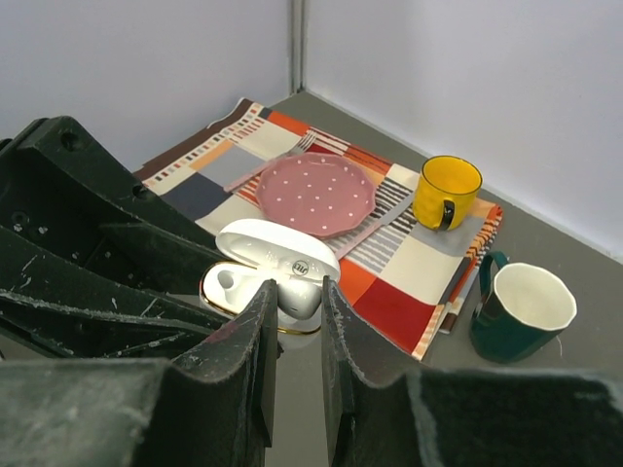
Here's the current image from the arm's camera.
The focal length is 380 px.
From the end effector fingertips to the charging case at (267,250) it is 2.1 centimetres.
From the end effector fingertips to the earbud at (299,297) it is 0.4 centimetres.
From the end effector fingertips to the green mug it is 39.1 centimetres.
